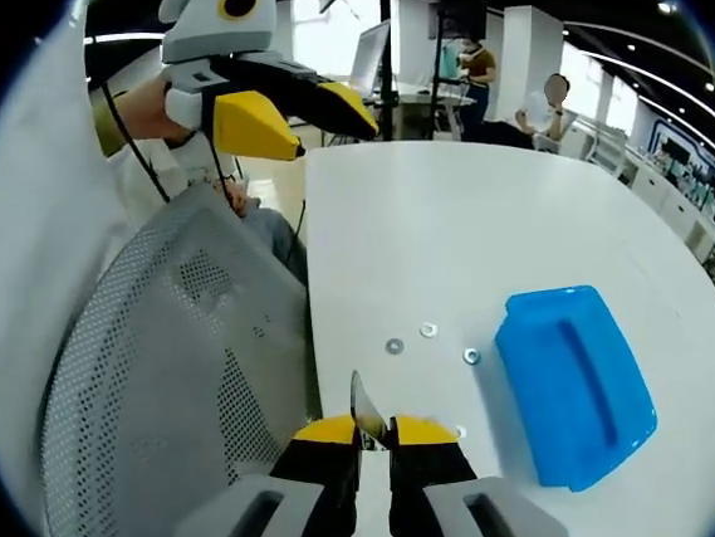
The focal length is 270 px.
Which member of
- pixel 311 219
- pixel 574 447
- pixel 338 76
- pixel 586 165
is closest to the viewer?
pixel 574 447

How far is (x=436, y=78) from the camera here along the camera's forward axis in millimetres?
1406

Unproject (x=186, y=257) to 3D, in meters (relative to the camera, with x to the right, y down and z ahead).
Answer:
(-0.122, -0.010, 0.161)

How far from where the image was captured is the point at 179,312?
0.469 ft

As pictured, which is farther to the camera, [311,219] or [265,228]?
[265,228]

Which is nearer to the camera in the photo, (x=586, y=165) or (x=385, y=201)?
(x=385, y=201)

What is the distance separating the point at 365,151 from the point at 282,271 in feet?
1.439

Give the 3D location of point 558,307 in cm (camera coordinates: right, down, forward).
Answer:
(19.2, 3.4, 20.0)

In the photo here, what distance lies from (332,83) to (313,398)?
0.249 metres

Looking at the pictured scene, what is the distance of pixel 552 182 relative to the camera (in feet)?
1.595

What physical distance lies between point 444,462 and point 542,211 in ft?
1.545

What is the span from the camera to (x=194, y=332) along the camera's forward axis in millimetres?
148

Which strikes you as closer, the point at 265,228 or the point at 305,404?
the point at 305,404

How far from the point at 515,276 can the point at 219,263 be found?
0.308 metres

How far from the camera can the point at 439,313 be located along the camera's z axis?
9.62 inches

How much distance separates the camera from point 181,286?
15.1 centimetres

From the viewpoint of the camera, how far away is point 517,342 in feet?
0.581

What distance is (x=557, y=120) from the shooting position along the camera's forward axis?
133.9 centimetres

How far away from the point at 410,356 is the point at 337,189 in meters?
0.318

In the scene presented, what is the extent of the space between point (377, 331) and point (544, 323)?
0.561 feet

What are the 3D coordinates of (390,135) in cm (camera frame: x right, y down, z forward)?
(10.4, -45.5, 81.9)

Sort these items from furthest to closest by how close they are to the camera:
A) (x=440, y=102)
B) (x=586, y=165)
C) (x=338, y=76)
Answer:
(x=338, y=76), (x=440, y=102), (x=586, y=165)

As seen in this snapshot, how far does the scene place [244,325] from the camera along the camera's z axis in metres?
0.194
